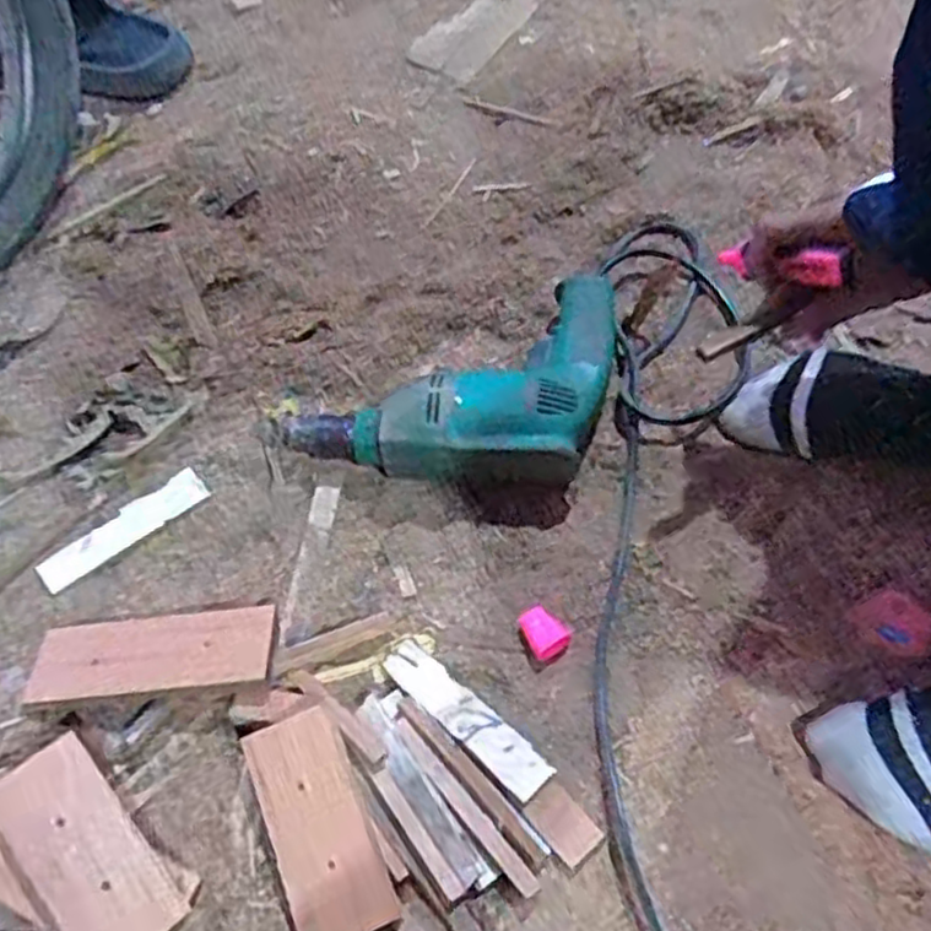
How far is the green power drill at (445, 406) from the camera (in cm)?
63.5
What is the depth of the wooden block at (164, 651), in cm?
54.6
